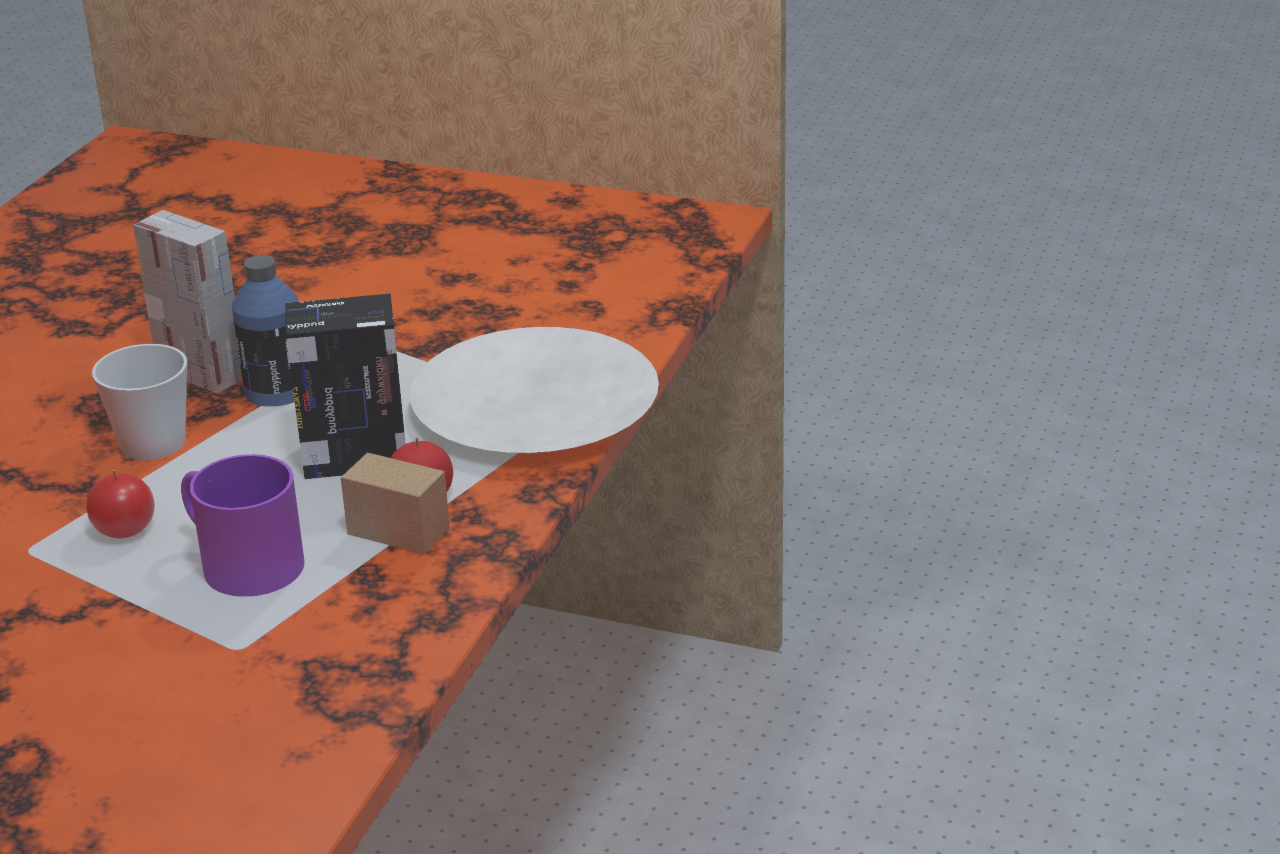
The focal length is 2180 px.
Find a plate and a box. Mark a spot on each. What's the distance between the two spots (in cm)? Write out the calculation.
Plate: pixel (534, 389), depth ~ 219.6 cm
Box: pixel (395, 503), depth ~ 194.2 cm
Offset in the image plane ~ 15.4 cm
Depth offset = 219.6 - 194.2 = 25.4 cm
Straight-line distance = sqrt(offset in the image plane**2 + depth offset**2) = sqrt(15.4**2 + 25.4**2) = 29.7 cm
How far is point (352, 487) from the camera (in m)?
1.96
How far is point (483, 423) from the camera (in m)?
2.14
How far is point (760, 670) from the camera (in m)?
2.85
